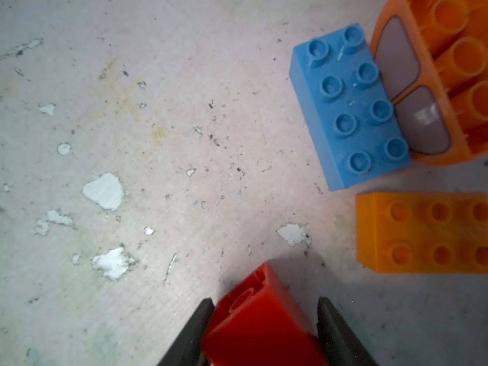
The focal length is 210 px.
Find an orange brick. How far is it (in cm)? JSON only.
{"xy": [421, 233], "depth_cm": 8.6}
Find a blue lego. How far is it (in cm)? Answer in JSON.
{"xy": [348, 109], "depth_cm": 8.9}
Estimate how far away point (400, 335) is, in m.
0.103
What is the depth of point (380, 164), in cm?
8.8
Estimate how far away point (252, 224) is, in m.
0.108
